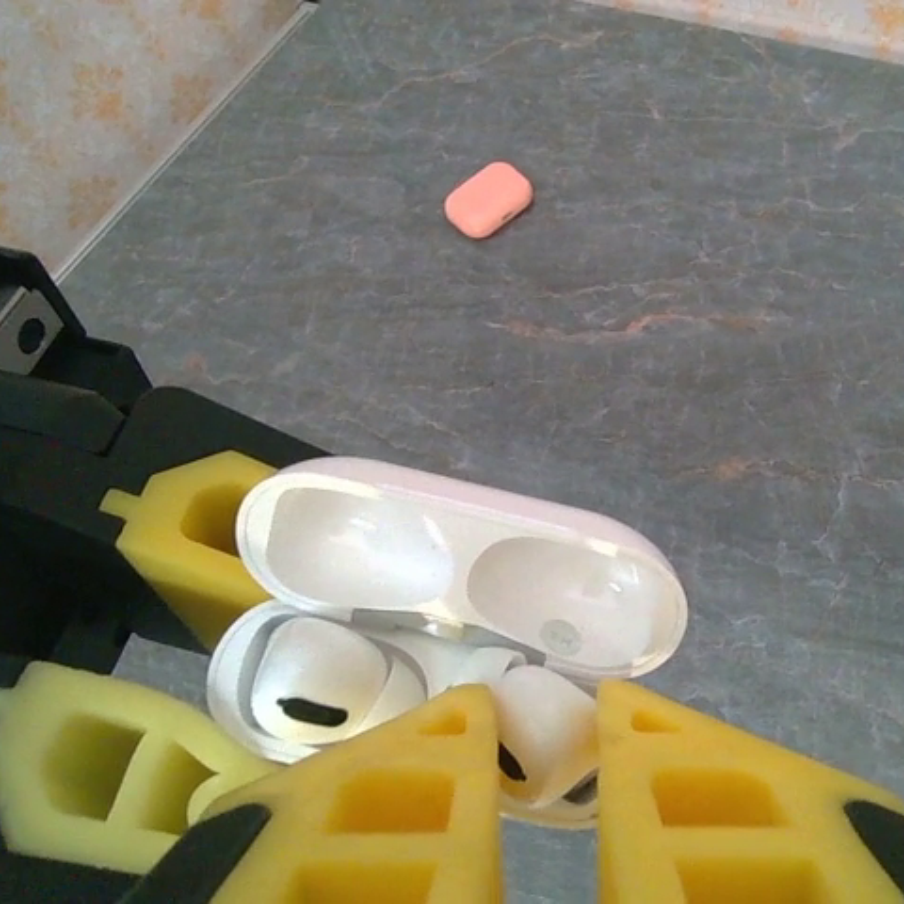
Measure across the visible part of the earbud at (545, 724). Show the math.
Actual size ≈ 1.6 cm
Edges: (540, 668), (552, 803)
Apparent size = sqrt((552 - 540)^2 + (803 - 668)^2) = 136 px
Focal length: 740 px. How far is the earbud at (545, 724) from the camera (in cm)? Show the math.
Distance = focal length * actual size / apparent size = 740 * 1.6 / 136 = 8.7 cm
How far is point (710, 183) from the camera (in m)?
0.507
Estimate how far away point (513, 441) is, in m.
0.447
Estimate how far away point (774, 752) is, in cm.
7.2
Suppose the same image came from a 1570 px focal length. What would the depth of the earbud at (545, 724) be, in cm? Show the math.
Distance = focal length * actual size / apparent size = 1570 * 1.6 / 136 = 18.5 cm
